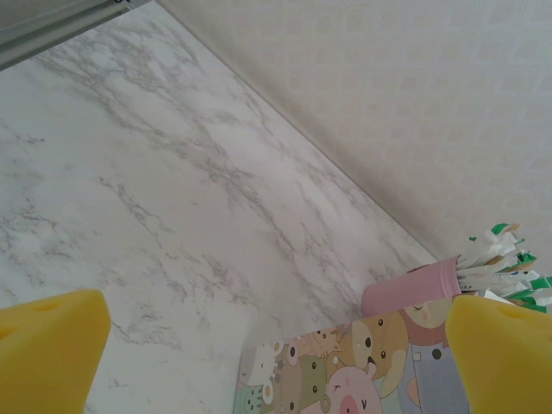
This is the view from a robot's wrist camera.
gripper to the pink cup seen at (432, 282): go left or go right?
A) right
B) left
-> A
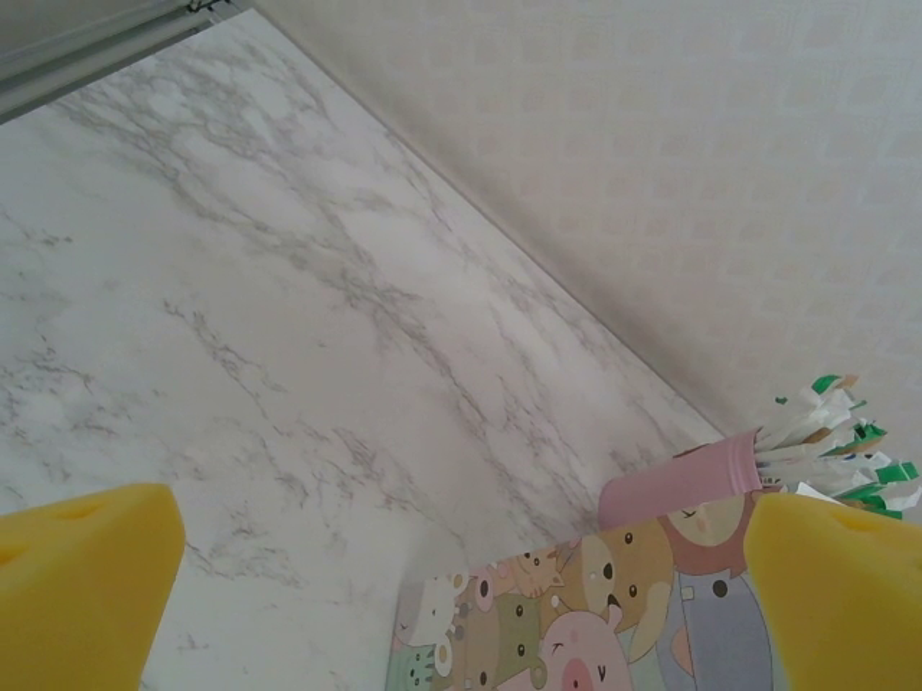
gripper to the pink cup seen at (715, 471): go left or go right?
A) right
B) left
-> A
